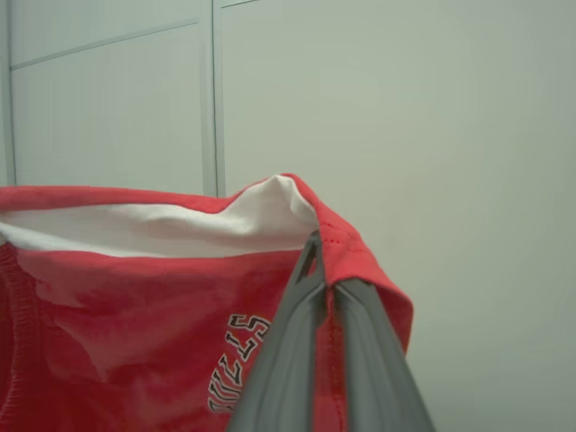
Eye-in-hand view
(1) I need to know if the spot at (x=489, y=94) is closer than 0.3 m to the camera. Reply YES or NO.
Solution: NO.
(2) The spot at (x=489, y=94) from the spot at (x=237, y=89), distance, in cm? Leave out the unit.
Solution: 56.4
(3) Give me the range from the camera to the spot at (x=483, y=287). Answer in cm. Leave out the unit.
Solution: 57.2
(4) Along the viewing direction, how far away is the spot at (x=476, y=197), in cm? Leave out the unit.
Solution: 56.1
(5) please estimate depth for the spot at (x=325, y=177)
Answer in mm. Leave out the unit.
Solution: 686
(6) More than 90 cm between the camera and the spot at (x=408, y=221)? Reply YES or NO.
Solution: NO.
